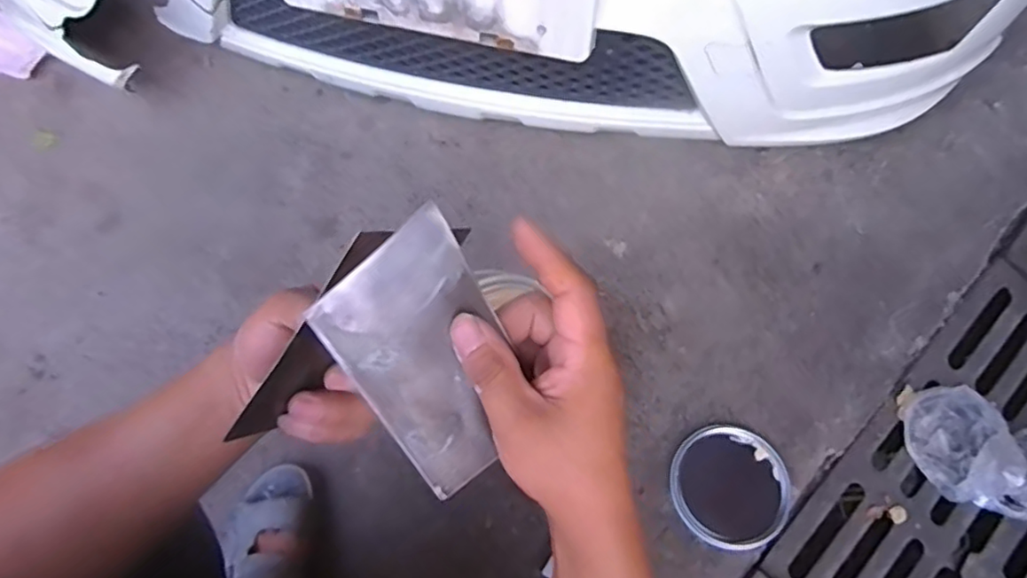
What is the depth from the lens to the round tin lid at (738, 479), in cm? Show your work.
Edge pixels: (728, 423), (729, 551)
Physical size parallel to the image plane ~ 16.6 cm
Size in the image = sqrt((729 - 728)**2 + (551 - 423)**2) = 128 px
Focal length ~ 610 px
Distance from the camera = focal length * physical size / size in the image = 610 * 16.6 / 128 = 79.1 cm
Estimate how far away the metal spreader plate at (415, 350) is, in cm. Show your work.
Edge pixels: (354, 269), (497, 458)
Physical size parallel to the image plane ~ 11.4 cm
Size in the image = sqrt((497 - 354)**2 + (458 - 269)**2) = 237 px
Distance from the camera = focal length * physical size / size in the image = 610 * 11.4 / 237 = 29.3 cm
